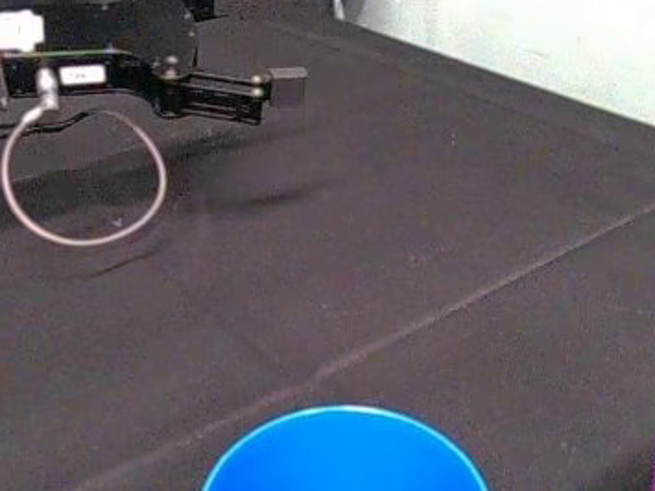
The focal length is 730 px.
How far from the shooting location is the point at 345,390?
0.30m

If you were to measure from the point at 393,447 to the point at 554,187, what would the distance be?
0.31m

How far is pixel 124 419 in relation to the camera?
0.956ft

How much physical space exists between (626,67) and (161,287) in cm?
67.2

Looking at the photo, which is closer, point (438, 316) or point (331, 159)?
point (438, 316)

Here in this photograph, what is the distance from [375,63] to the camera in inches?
26.18

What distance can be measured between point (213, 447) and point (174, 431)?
0.062 feet

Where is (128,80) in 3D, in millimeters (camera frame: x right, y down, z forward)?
(-101, -83, 372)

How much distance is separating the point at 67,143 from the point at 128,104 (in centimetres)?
7.9

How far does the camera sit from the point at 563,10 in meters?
0.90

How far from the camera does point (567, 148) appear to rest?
50.3 centimetres

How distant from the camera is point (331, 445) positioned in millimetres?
184

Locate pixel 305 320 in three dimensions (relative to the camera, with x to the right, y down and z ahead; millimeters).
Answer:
(-11, 36, 348)

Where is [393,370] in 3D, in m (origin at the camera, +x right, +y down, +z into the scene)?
(0.029, 0.055, 0.316)

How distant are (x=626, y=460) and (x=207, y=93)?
0.25m

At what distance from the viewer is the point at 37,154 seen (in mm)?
522

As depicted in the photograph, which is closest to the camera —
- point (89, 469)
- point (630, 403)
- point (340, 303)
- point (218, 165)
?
point (89, 469)

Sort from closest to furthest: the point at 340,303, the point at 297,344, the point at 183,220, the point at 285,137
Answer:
the point at 297,344 → the point at 340,303 → the point at 183,220 → the point at 285,137

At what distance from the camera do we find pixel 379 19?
120.9 centimetres

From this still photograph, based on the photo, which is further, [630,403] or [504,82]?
[504,82]

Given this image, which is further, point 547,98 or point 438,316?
point 547,98

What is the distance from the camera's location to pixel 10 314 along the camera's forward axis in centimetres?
35.6

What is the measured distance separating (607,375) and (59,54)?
292mm
